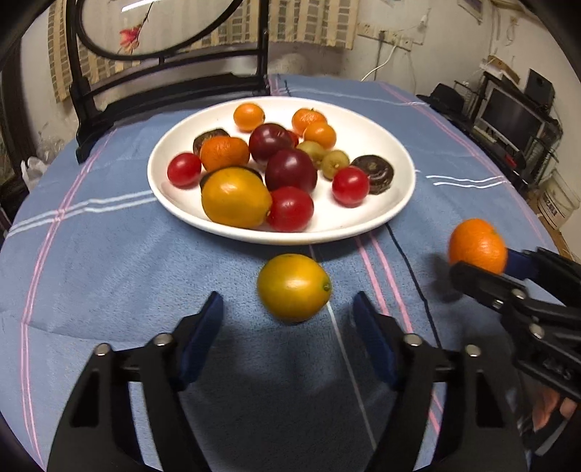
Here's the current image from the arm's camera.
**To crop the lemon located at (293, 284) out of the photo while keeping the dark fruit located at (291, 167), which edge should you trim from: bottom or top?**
Bottom.

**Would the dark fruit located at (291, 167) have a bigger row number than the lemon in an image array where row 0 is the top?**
No.

